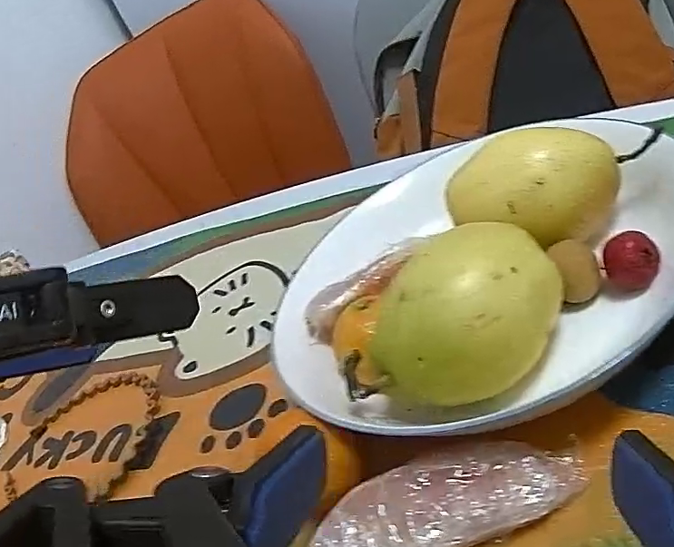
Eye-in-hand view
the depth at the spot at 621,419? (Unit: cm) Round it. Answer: Around 22 cm
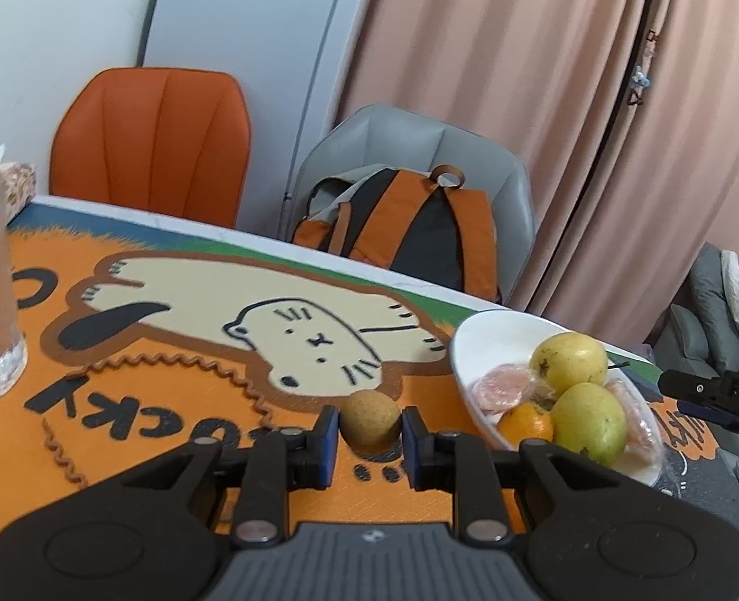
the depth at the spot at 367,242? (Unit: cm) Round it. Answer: Around 62 cm
